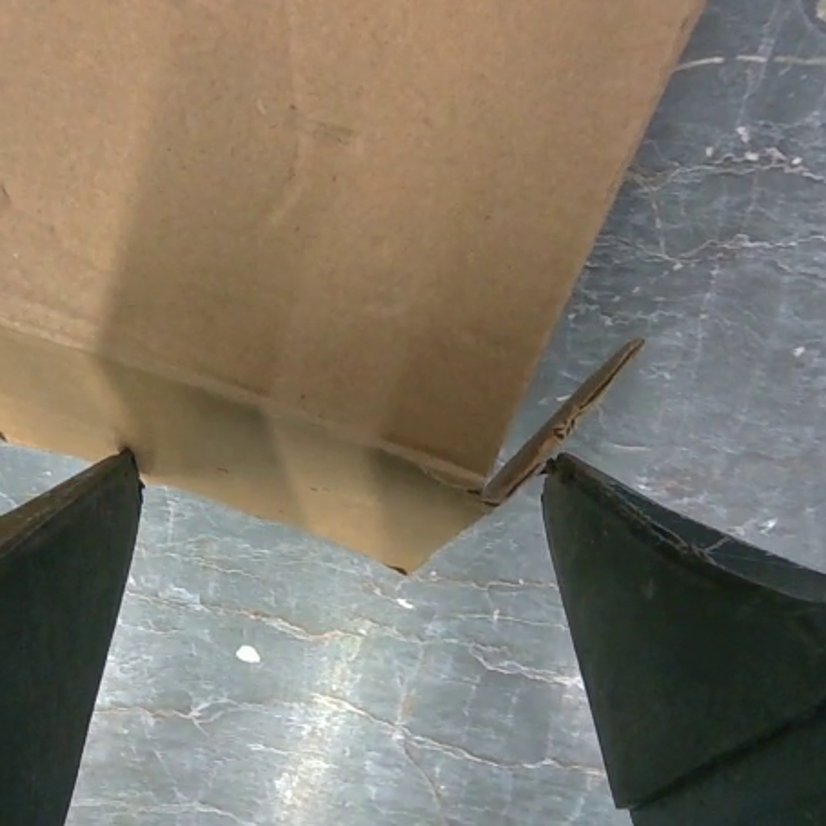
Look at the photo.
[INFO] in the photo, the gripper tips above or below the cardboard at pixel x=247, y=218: below
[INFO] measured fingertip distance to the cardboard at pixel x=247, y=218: 68 mm
